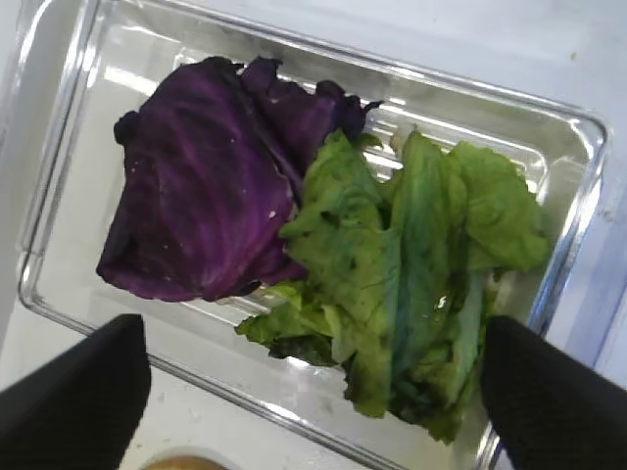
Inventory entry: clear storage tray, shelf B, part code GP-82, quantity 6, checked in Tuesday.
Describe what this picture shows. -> A clear rectangular container holding purple and green leafy vegetables sits on a pale surface, seen from above with two dark gripper fingers at the lower edges.
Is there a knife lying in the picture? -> No, there is no knife in view.
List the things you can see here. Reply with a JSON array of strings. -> ["clear rectangular container", "purple cabbage leaves", "green lettuce leaves", "two dark blurry gripper fingers", "part of a round object at the bottom edge", "pale work surface"]
What depth does the camera see pixel <226, 105> at? -> 19.0 centimeters
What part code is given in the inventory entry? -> Part code GP-82
